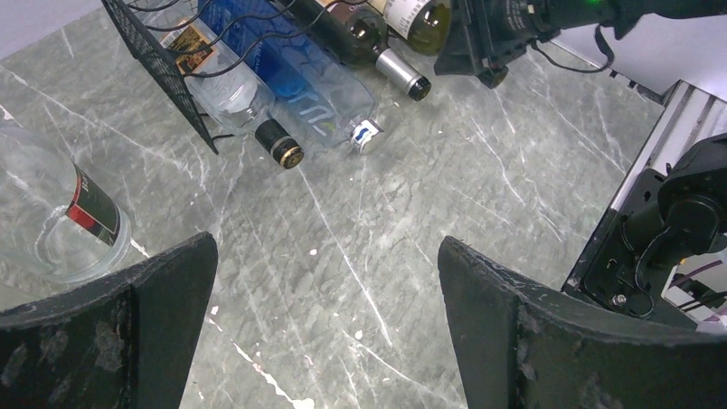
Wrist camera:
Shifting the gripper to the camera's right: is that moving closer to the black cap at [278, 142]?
no
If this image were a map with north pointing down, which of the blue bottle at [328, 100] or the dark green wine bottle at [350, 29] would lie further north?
the blue bottle
